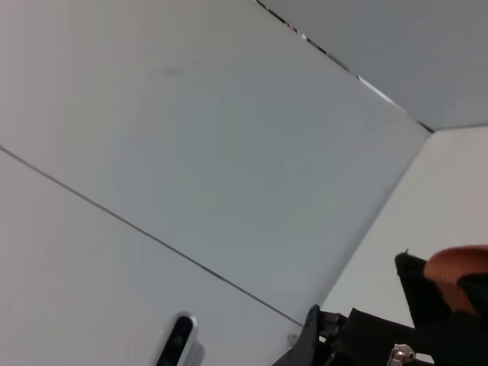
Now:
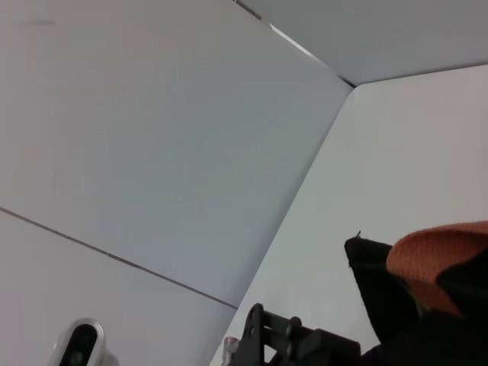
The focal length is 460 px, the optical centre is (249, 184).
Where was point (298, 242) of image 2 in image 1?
[369, 271]
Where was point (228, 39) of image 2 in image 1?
[317, 86]
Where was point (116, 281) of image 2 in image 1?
[204, 288]
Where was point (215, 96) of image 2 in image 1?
[301, 134]
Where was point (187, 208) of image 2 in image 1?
[269, 231]
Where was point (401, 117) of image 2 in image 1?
[474, 162]
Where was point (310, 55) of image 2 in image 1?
[391, 102]
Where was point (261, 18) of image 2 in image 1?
[347, 69]
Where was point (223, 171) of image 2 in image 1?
[304, 201]
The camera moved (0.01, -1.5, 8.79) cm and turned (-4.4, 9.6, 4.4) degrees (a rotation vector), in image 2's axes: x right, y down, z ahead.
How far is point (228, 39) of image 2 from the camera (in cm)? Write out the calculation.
In image 1: (317, 86)
Lens distortion: small
Without the rotation = (317, 86) rotated by (4.4, -9.6, -4.4) degrees = (231, 47)
Parallax in y = 47 - 39 = 8 px, too small to triangulate
Depth ≈ 67.4 cm
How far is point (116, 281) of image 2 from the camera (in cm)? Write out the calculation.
In image 1: (204, 288)
Lens distortion: small
Without the rotation = (204, 288) rotated by (4.4, -9.6, -4.4) degrees = (132, 260)
Parallax in y = 260 - 281 = -21 px
Pixels from centre = 260 - 184 = 76 px
Depth = (focal length * move down - pixels from centre * move ahead) / parallax = (460 * (-1.5) - 76 * 8.79) / (-21) = (-690 - 668.04) / (-21) = -1358.04 / (-21) = 64.7 cm
